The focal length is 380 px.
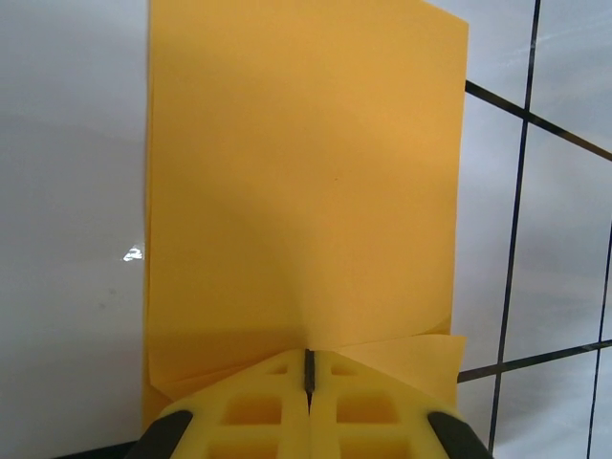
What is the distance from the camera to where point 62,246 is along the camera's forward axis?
0.066 metres

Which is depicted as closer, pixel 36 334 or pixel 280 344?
pixel 36 334

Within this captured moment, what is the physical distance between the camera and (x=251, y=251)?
0.086 m

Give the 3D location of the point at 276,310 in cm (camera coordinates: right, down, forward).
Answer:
(-0.7, 1.9, 9.1)

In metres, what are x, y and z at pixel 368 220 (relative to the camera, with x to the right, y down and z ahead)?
(0.018, -0.003, 0.105)

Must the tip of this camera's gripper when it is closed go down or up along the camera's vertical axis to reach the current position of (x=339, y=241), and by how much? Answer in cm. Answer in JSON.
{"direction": "up", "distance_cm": 3.2}

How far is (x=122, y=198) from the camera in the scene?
0.233 ft

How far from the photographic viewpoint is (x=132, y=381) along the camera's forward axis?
0.074 metres

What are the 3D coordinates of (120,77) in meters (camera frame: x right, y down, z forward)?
(-0.034, -0.029, 0.070)

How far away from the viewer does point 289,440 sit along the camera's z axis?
56 mm

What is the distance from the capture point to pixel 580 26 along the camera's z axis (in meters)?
0.167

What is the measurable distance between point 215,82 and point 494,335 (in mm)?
134

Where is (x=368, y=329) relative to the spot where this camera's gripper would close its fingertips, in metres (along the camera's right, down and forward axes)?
(0.017, -0.006, 0.014)

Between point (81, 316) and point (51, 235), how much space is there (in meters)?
0.015

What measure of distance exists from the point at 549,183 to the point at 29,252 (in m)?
0.182

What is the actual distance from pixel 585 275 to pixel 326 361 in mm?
171

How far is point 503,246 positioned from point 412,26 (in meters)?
0.086

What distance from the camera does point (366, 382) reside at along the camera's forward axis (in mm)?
74

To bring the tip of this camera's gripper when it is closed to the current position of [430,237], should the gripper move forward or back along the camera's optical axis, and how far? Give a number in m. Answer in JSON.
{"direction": "forward", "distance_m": 0.026}

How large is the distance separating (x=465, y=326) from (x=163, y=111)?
11.8 cm

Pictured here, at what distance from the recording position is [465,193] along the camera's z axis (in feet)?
0.421

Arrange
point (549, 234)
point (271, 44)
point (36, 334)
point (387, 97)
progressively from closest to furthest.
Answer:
point (36, 334)
point (271, 44)
point (387, 97)
point (549, 234)

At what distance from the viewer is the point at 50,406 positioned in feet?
0.219

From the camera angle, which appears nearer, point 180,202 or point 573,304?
point 180,202

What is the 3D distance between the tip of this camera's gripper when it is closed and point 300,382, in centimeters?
2.0

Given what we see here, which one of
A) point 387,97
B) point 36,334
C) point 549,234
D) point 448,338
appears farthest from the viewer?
point 549,234

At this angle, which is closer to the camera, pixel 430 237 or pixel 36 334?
pixel 36 334
